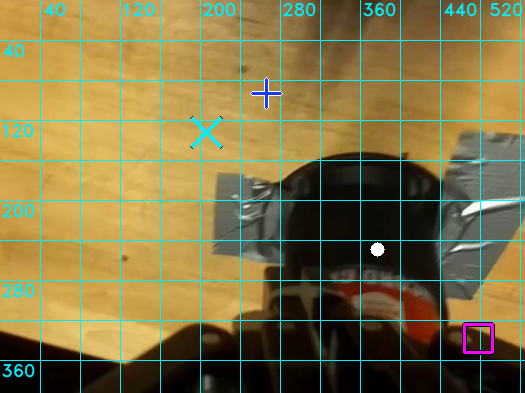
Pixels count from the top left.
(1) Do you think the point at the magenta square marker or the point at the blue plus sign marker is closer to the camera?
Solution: the point at the magenta square marker
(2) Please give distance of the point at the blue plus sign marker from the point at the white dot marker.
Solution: approx. 9.0 cm
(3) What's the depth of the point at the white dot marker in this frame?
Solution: approx. 25.4 cm
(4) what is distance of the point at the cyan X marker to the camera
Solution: approx. 28.2 cm
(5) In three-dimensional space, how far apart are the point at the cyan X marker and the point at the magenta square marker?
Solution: approx. 18.7 cm
